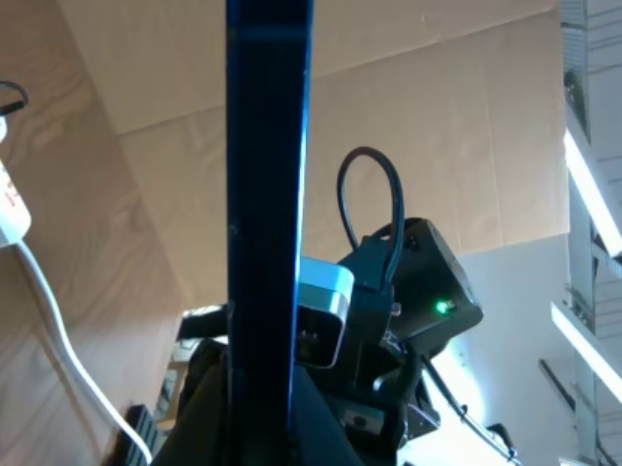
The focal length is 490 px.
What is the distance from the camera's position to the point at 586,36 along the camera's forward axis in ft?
9.607

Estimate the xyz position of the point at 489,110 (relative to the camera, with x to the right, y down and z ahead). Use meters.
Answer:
(0.300, -0.210, 0.855)

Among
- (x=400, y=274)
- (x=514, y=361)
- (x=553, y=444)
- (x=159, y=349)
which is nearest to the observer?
(x=400, y=274)

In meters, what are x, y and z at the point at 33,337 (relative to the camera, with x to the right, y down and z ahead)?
(-0.314, 0.119, 0.524)

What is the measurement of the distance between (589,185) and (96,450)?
334.5 cm

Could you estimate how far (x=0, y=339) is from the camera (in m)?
0.473

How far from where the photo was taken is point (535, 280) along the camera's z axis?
3820 mm

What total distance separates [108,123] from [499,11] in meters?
0.686

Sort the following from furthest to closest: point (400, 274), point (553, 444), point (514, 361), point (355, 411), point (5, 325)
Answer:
1. point (553, 444)
2. point (514, 361)
3. point (5, 325)
4. point (400, 274)
5. point (355, 411)

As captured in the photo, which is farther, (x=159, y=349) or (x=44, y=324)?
(x=159, y=349)

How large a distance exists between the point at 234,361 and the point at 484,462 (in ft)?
1.331

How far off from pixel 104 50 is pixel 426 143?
1.939 ft

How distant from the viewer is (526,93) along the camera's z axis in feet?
2.765

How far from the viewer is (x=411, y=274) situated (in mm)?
270

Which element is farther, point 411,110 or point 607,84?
point 607,84

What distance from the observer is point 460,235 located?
0.969 meters

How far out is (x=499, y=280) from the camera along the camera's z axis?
3.814 meters

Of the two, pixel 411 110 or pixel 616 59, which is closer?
pixel 411 110

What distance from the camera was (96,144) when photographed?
0.795 meters

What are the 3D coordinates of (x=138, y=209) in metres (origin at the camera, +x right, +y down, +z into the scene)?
(-0.333, -0.046, 0.908)

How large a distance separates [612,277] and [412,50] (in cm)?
354.5

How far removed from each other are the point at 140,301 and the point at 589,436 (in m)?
4.802

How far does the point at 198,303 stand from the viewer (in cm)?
105.1
